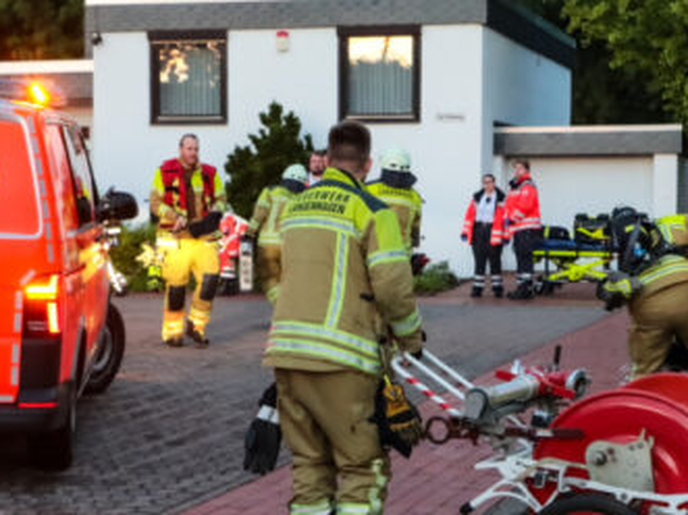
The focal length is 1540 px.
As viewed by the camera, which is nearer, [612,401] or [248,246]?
[612,401]

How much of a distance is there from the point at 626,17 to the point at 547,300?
9362 millimetres

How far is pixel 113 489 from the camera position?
26.6 ft

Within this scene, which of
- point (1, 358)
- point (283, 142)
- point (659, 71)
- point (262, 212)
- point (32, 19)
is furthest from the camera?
point (32, 19)

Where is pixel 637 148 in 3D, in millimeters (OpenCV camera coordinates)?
(4962, -1847, 26320)

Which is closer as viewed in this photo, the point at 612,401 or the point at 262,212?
the point at 612,401

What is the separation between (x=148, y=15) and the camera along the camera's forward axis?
1044 inches

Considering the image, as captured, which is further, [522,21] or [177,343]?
[522,21]

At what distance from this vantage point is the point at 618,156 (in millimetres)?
26937

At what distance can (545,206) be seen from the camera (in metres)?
27.3

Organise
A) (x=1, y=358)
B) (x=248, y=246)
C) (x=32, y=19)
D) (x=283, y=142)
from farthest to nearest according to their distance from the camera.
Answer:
(x=32, y=19)
(x=283, y=142)
(x=248, y=246)
(x=1, y=358)

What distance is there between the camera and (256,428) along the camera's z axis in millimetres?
6242

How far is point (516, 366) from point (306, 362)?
3.00 ft

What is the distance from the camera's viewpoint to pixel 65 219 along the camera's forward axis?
8.36 m

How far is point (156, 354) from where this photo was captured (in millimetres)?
14199

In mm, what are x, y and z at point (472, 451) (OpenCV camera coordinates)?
(780, 1177, 9342)

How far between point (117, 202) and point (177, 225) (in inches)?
173

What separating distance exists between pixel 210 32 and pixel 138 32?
1.28 m

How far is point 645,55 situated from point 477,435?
24619 mm

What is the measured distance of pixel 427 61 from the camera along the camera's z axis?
83.5ft

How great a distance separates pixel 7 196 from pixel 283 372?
2.57 m

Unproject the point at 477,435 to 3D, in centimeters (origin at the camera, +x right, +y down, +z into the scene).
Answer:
(51, 68, 589)

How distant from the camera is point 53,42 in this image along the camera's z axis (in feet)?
151
